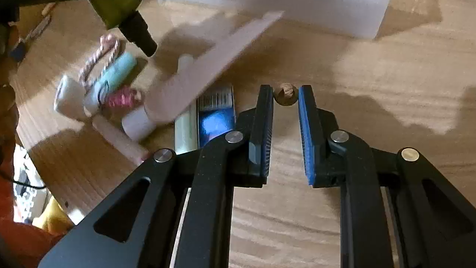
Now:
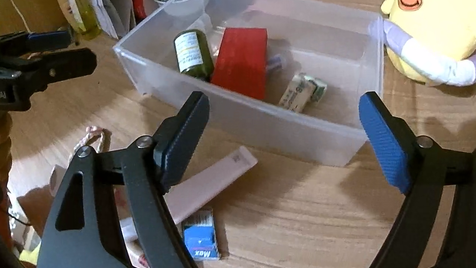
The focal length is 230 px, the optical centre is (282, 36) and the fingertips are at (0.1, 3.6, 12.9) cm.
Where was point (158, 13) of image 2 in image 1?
out of view
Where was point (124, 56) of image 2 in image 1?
out of view
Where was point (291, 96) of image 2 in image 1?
out of view
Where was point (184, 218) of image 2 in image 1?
[200, 91]
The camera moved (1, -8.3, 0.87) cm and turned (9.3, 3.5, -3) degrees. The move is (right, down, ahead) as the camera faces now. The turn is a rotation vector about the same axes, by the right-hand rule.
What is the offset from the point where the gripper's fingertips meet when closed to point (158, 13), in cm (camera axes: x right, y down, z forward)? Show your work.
Match in image 1: out of view, so can't triangulate
Depth by eye ≈ 24.9 cm
Right of the camera ≈ -15.0 cm
Down from the camera ≈ -2.7 cm
Offset = (right, down, depth) - fingertips = (-15.0, -2.7, 24.9) - (0.1, 3.6, 12.9) = (-15.1, -6.3, 12.0) cm
Between the fingers? no
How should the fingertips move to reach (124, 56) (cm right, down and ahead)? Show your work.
Match in image 1: out of view, so can't triangulate
Depth by eye ≈ 19.5 cm
Right of the camera ≈ -16.3 cm
Down from the camera ≈ 2.1 cm
Offset = (right, down, depth) - fingertips = (-16.3, 2.1, 19.5) - (0.1, 3.6, 12.9) = (-16.4, -1.5, 6.6) cm
Between the fingers? no
